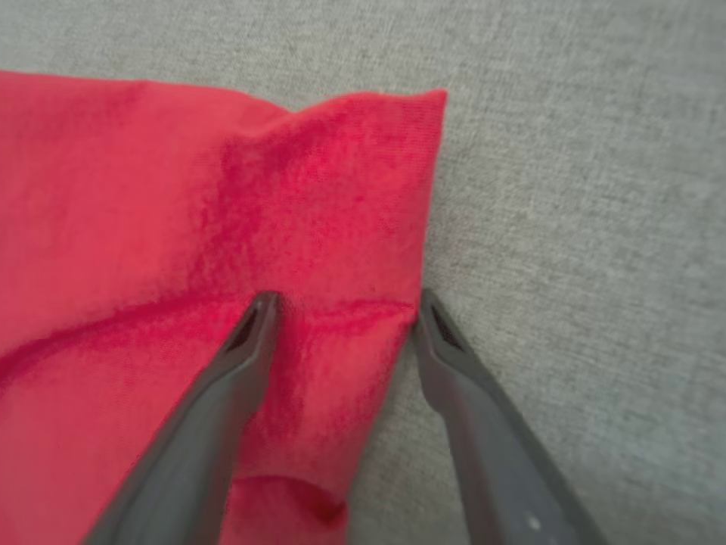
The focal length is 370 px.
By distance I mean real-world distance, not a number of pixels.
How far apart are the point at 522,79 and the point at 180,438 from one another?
0.374 feet

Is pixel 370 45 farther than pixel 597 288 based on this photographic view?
Yes

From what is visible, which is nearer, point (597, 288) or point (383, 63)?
point (597, 288)

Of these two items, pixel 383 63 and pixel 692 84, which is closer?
pixel 692 84

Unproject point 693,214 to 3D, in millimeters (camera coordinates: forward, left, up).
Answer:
(85, -71, 13)

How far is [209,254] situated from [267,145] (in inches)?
1.34

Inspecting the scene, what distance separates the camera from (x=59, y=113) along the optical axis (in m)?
0.11

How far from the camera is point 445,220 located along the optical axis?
9.8 centimetres

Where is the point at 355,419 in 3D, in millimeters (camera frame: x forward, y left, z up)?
(94, 2, -37)

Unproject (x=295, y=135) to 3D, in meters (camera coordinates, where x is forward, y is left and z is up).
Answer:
(0.094, 0.017, 0.035)

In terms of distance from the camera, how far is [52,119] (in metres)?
0.11

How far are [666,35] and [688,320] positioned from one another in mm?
68

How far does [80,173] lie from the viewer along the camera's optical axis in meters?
0.11

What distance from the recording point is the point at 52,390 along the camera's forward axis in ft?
0.37

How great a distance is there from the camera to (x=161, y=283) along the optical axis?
102mm

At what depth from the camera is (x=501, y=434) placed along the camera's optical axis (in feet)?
0.22

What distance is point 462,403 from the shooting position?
0.243 feet

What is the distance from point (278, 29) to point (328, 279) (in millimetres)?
90

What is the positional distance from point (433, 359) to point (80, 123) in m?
0.12

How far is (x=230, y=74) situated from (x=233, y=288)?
3.04 inches

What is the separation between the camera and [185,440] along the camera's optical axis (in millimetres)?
63
